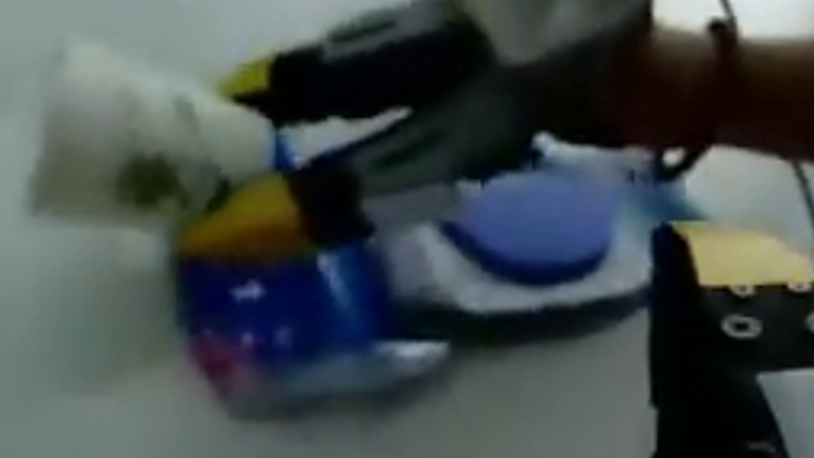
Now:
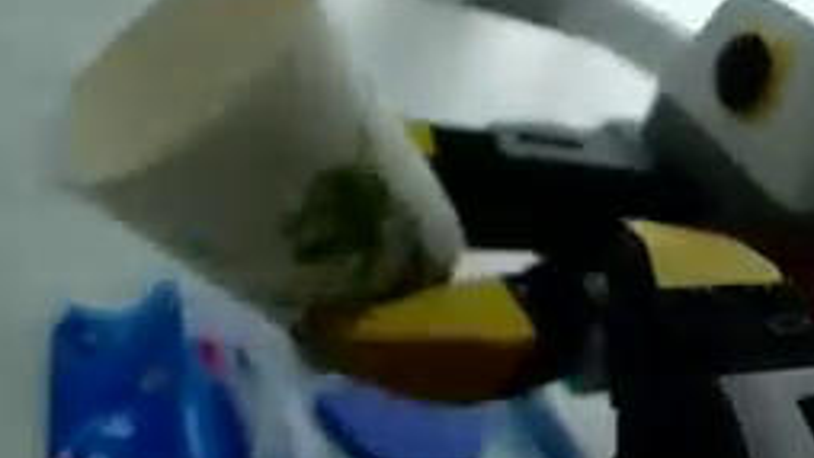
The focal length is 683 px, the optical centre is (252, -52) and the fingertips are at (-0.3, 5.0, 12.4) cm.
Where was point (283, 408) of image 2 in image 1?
[415, 235]
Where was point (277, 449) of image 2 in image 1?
[418, 277]
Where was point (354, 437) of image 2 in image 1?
[488, 248]
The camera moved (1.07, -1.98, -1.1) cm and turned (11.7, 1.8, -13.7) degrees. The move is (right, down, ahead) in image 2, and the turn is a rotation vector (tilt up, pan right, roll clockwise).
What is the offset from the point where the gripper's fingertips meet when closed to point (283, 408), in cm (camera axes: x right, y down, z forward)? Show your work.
Match in image 1: (415, 235)
Lens distortion: too large to triangulate
Depth by eye ≈ 28.1 cm
Right of the camera ≈ 1.6 cm
Down from the camera ≈ 22.7 cm
From the fingertips = (right, down, depth) − fingertips = (1.6, 22.7, 28.1) − (-0.3, 5.0, 12.4) = (1.9, 17.7, 15.7) cm
Would closing now pinch that exact spot? no
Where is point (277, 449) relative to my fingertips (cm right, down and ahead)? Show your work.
Match in image 1: (418, 277)
Lens distortion: too large to triangulate
Depth by eye ≈ 25.1 cm
Right of the camera ≈ 1.1 cm
Down from the camera ≈ 23.0 cm
From the fingertips = (right, down, depth) − fingertips = (1.1, 23.0, 25.1) − (-0.3, 5.0, 12.4) = (1.4, 18.0, 12.7) cm
Would closing now pinch that exact spot? no
